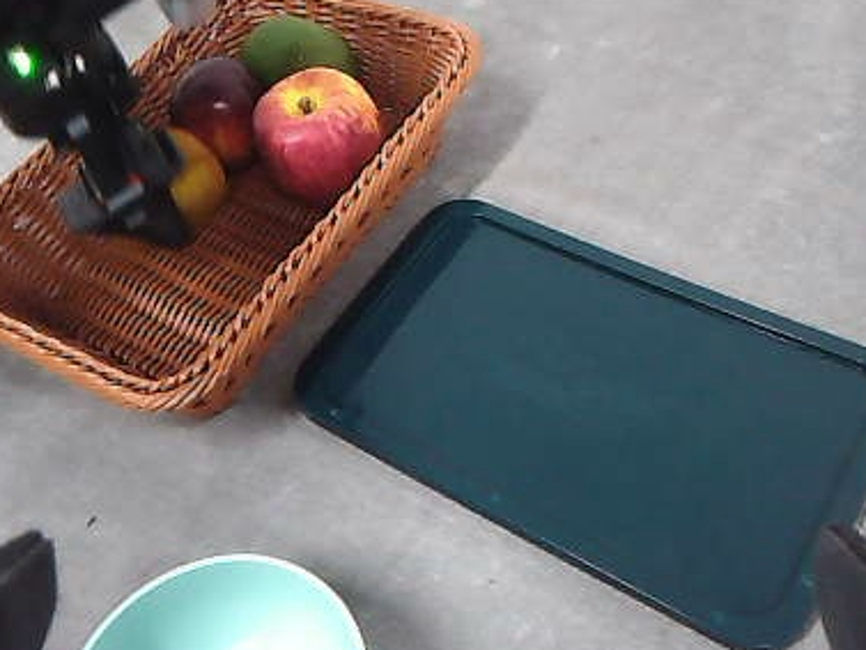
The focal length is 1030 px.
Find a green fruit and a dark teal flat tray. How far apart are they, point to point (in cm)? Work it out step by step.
Green fruit: pixel (290, 47), depth ≈ 60.2 cm
Dark teal flat tray: pixel (602, 409), depth ≈ 49.7 cm
Offset in the image plane ≈ 26.0 cm
Depth offset = 60.2 - 49.7 = 10.5 cm
Distance = sqrt(offset in the image plane^2 + depth offset^2) = sqrt(26.0^2 + 10.5^2) = 28.0 cm
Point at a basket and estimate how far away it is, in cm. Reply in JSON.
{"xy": [118, 304], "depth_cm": 57.7}
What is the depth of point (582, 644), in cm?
43.4
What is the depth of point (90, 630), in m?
0.47
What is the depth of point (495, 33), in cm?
68.8
